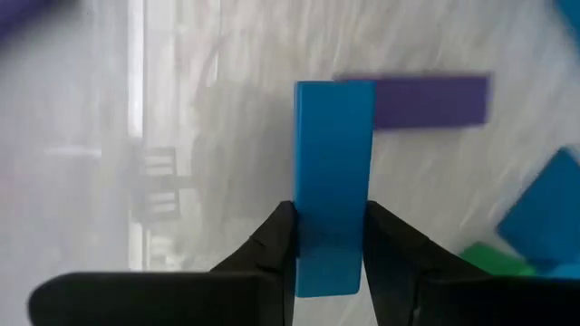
In camera coordinates, the purple block at 432,100 has a depth of 132 millimetres.
Measured from the camera, the closer of the spot at 302,71 and the spot at 441,174 is the spot at 302,71.
The 3D distance between the purple block at 432,100 and the spot at 14,60 comes to 171 millimetres.
Along the camera's viewing axis, the spot at 354,13 is 134 millimetres out.
From the lens, the spot at 458,208 is about 163 millimetres away.
The vector from the spot at 441,174 to the spot at 458,208 has a length of 24 millimetres.
The spot at 14,60 has a depth from the camera of 111 millimetres.
